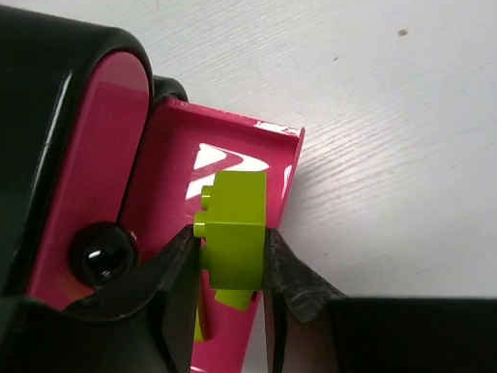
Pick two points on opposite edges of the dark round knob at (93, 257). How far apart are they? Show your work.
True span ~ 2.9 cm
Opposite edges: (71, 270), (132, 235)
Span in the image = sqrt((132 - 71)**2 + (270 - 235)**2) = 70 px
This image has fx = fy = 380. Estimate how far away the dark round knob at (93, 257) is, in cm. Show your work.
Depth = focal length * true span / span in the image = 380 * 2.9 / 70 = 15.7 cm
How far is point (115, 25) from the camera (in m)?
0.345
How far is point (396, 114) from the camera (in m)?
0.296
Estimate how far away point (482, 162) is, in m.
0.282
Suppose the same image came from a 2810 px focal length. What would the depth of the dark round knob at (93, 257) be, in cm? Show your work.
Depth = focal length * true span / span in the image = 2810 * 2.9 / 70 = 116.4 cm
